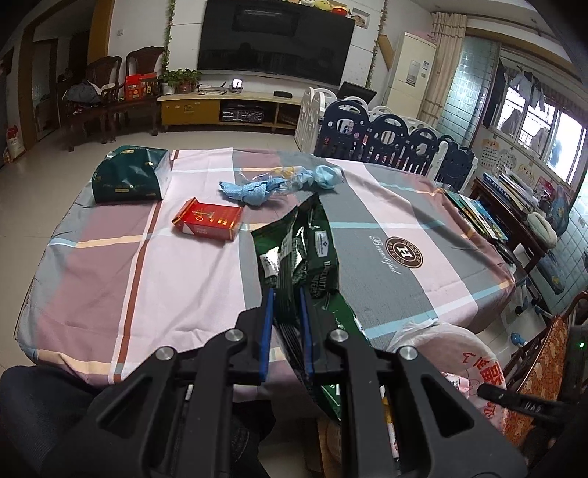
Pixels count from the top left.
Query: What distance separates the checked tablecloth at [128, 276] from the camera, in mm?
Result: Around 245 mm.
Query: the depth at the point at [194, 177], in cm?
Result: Somewhere near 44.4 cm.
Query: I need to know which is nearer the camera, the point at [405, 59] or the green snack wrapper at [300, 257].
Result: the green snack wrapper at [300, 257]
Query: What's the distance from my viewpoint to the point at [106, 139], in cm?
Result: The point at [106, 139] sits about 168.7 cm away.
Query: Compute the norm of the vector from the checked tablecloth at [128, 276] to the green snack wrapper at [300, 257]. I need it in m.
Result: About 0.251 m.
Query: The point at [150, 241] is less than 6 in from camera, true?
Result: No
